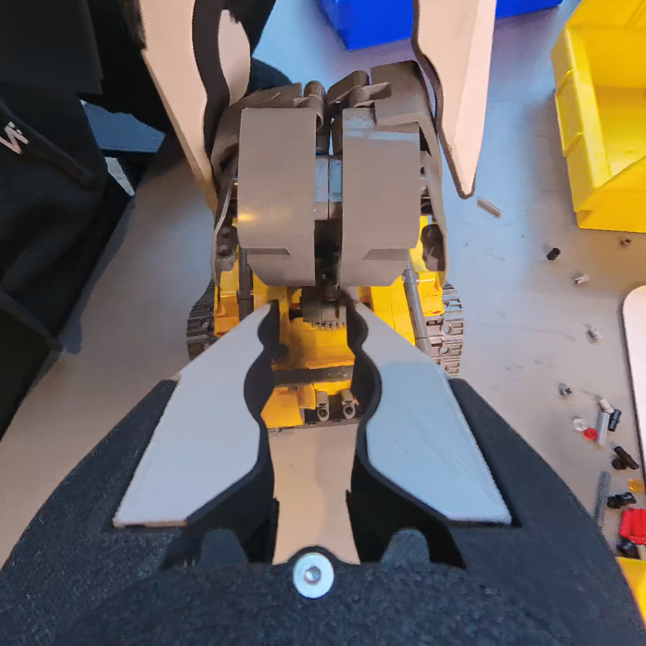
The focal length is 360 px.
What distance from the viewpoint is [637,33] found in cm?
35.7

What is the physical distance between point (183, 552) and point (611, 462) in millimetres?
293

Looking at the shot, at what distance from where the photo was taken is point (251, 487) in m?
0.067

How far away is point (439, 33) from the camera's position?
0.109 m

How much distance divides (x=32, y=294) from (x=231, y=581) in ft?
1.014

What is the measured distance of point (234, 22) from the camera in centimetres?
15.1

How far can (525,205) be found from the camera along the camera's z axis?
1.112ft

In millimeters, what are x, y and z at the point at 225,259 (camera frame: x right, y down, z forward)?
(-35, -21, 127)

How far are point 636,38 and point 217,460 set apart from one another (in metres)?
0.517

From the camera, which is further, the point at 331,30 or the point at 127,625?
the point at 331,30

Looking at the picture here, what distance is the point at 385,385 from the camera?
0.302ft

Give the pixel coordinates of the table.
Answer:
(147, 376)

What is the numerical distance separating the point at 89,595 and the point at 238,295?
119mm

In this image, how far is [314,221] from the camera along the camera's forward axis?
0.375ft

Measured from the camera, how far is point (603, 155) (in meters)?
0.294

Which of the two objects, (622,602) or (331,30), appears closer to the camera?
(622,602)

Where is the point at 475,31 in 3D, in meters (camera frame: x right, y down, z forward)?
(0.043, -0.081, 0.108)
